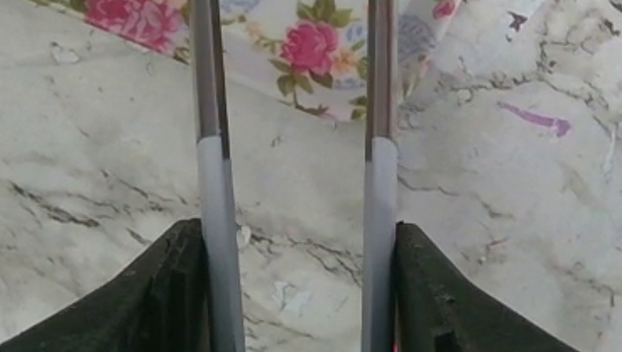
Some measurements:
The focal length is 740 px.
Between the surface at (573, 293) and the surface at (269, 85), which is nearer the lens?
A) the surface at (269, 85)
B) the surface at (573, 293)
A
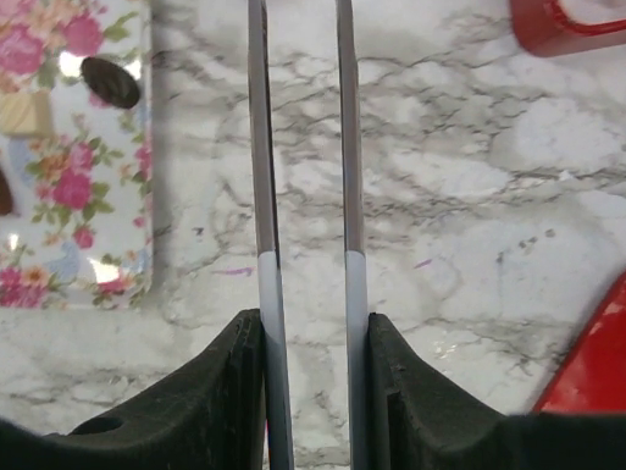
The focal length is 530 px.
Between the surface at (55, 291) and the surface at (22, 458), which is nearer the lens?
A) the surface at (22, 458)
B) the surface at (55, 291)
A
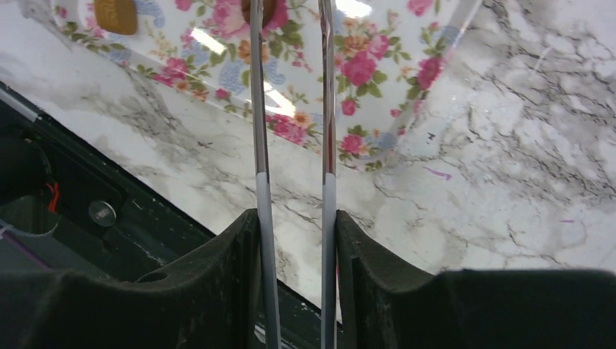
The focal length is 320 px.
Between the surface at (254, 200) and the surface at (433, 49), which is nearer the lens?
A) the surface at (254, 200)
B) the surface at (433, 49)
B
